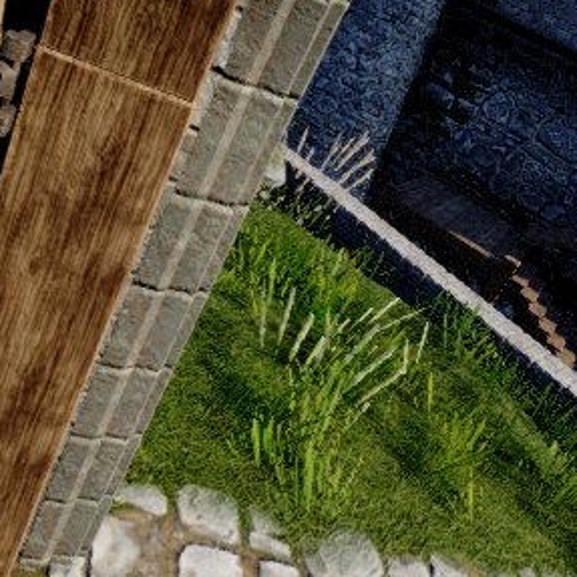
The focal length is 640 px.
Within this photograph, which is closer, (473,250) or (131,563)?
(131,563)

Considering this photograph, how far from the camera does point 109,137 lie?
1654 millimetres

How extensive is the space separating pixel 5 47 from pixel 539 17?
17.7 metres

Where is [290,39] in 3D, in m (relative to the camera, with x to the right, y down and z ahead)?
(0.01, -0.71, 1.75)

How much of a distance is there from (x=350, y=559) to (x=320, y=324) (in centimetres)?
229

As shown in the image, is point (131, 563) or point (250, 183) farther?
point (131, 563)

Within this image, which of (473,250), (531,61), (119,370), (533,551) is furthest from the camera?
(531,61)

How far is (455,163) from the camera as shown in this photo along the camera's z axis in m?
18.8

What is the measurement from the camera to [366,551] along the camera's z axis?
12.3 feet

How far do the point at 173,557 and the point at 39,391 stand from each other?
143 cm

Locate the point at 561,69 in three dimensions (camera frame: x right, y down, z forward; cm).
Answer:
(734, -594, 1673)

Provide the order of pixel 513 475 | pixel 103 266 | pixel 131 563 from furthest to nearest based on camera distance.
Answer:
pixel 513 475 > pixel 131 563 > pixel 103 266

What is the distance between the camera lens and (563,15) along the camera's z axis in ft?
52.2

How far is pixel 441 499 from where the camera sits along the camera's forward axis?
14.4 feet

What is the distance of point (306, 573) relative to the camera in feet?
11.3

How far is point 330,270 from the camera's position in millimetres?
6593

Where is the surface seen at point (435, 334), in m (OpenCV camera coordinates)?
(1.43, 0.41, 6.37)

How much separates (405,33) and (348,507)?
14.9m

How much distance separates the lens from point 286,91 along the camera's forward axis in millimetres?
1851

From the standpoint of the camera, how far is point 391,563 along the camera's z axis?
12.3ft

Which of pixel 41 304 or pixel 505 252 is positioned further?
pixel 505 252

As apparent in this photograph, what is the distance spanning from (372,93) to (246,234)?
1193cm

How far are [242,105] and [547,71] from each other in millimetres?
17238
